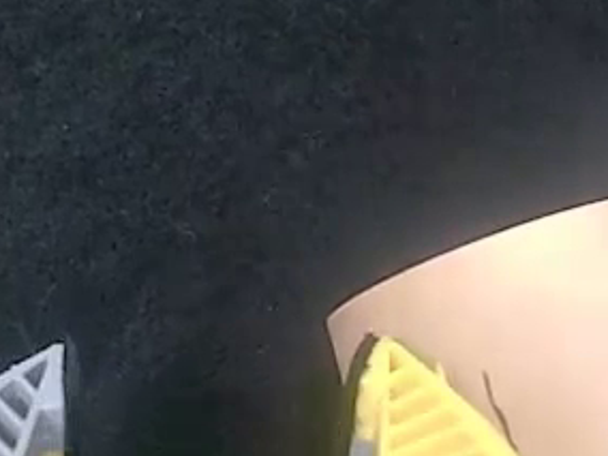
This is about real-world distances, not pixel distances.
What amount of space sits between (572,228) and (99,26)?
0.308 ft

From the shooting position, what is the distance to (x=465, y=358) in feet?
0.46

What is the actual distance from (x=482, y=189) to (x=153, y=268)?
2.64 inches

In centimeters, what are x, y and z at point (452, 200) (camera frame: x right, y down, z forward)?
(2.8, -0.5, 19.3)

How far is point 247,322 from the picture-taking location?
175 mm

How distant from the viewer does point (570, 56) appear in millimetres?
210

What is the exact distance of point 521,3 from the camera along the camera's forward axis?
0.688 ft

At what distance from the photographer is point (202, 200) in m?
0.18

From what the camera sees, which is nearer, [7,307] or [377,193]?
[7,307]

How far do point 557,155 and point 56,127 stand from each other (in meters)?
0.10

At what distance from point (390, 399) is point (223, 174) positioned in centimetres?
7.1

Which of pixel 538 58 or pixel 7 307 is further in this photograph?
pixel 538 58

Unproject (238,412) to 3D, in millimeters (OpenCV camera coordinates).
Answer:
(-11, 32, 170)

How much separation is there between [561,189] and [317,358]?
0.06 m

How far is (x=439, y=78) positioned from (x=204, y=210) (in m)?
0.06

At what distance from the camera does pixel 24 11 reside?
0.18m

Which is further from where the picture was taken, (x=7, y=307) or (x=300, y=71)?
(x=300, y=71)

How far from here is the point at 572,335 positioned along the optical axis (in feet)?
0.44

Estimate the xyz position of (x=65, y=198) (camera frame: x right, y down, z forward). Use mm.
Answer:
(-43, -5, 171)

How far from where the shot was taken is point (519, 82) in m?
0.20

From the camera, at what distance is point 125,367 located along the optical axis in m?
0.17
